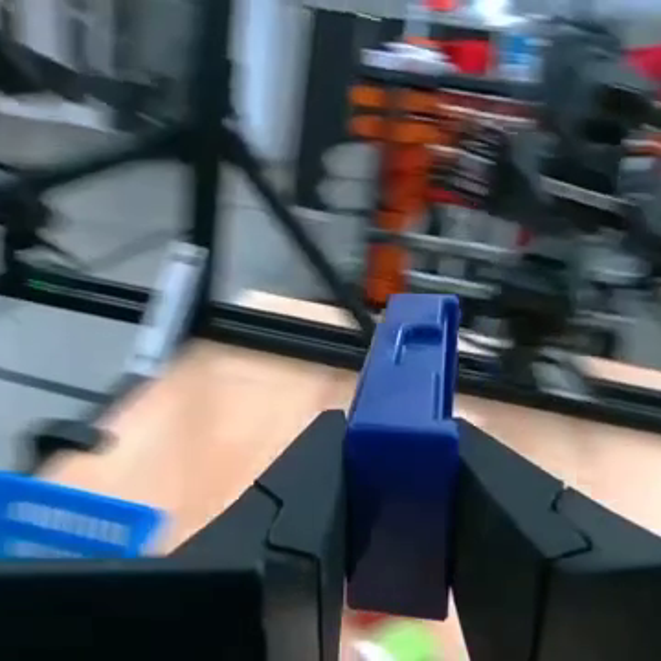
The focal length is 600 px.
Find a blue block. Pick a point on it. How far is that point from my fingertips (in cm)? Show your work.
Where the fingertips would meet: pixel (387, 432), depth: about 10.9 cm
Blue block: pixel (403, 441), depth: about 8.2 cm
Forward = object depth - fingertip depth = 8.2 - 10.9 = -2.7 cm
Right of the fingertips: about 0.0 cm
Down from the fingertips: about -0.3 cm
Distance = sqrt(forward^2 + right^2 + down^2) = sqrt((-2.7)^2 + 0.0^2 + (-0.3)^2) = 2.7 cm
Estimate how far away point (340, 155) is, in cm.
258.5
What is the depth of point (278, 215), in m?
0.609
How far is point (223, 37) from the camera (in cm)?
55.5
